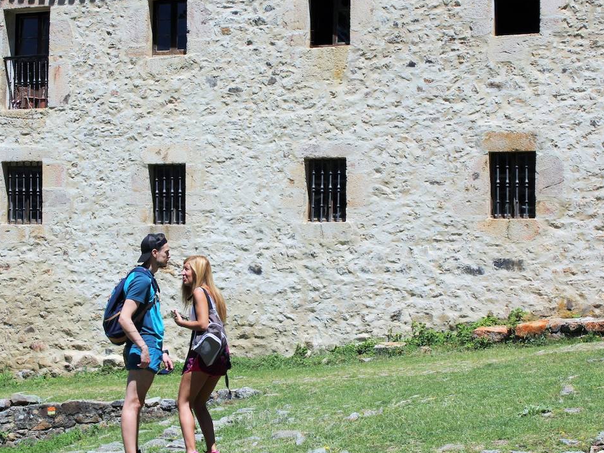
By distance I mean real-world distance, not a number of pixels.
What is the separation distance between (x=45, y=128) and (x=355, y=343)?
5.84m

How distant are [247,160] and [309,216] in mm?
1206

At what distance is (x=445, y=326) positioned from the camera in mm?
13143

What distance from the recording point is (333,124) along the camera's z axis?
13692 mm

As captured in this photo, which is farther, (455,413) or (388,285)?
(388,285)

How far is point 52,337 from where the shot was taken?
48.6 ft

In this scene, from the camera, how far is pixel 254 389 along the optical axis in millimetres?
10663

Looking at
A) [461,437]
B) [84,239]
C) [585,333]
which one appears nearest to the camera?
[461,437]

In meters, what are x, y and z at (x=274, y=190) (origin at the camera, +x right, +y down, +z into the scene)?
(-0.39, -0.52, 13.90)

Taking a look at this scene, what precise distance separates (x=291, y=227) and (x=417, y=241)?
5.85 feet

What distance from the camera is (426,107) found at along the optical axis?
13.3 metres

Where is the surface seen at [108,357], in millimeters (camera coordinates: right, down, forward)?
(-2891, 1964, 14562)

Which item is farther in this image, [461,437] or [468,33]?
[468,33]

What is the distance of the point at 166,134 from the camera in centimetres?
1441

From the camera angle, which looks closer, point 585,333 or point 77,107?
point 585,333

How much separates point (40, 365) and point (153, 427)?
6.08m

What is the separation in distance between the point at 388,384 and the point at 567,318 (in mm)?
3661

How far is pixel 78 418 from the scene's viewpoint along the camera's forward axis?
35.7 feet

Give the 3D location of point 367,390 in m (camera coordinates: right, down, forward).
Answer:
(0.64, 1.60, 9.65)

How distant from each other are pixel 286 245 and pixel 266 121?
5.92 feet

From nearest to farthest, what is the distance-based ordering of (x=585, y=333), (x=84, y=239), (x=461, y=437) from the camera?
(x=461, y=437)
(x=585, y=333)
(x=84, y=239)

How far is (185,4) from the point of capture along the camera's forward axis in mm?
14741

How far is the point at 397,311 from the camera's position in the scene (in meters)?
13.3
